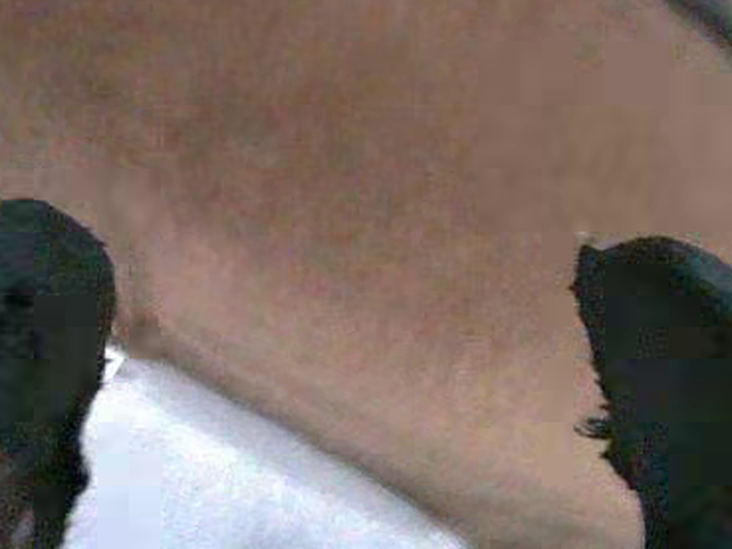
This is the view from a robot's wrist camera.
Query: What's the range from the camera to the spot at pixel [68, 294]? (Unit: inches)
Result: Depth: 3.3 inches.
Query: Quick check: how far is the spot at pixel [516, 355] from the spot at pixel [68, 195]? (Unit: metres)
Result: Close to 0.184 metres.
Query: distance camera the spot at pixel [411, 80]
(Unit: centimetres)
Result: I'd estimate 32.8 centimetres.
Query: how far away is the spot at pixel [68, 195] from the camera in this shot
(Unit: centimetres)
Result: Somewhere near 31.2 centimetres.
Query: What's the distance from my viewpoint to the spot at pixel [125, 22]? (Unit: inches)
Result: Close to 12.6 inches.
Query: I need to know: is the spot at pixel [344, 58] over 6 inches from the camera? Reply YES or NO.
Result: YES
